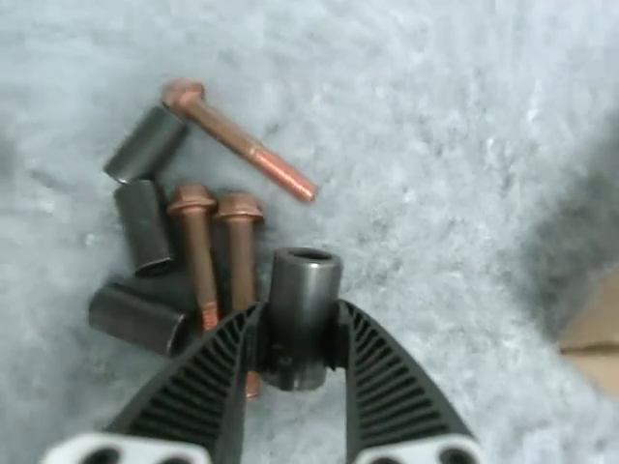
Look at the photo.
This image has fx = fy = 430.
The estimated depth of the dark sleeve @ <304, 299> from the camera is 4.5 inches.
In this image, the depth of the spot at pixel <56, 259> is roughly 6.8 inches.
The camera depth at the spot at pixel <298, 409> is 5.9 inches.
The distance between the lens and the spot at pixel <365, 30> is 7.7 inches.
The camera is separated from the spot at pixel <519, 443> by 5.6 inches.
